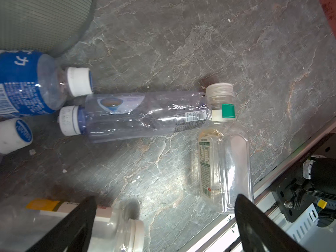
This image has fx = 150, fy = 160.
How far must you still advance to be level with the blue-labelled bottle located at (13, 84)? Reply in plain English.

That'd be 73 mm.

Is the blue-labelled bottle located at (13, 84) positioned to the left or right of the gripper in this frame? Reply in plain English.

Left, as far as I can tell.

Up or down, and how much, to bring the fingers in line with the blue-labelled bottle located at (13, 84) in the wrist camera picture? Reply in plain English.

Roughly 54 mm up.

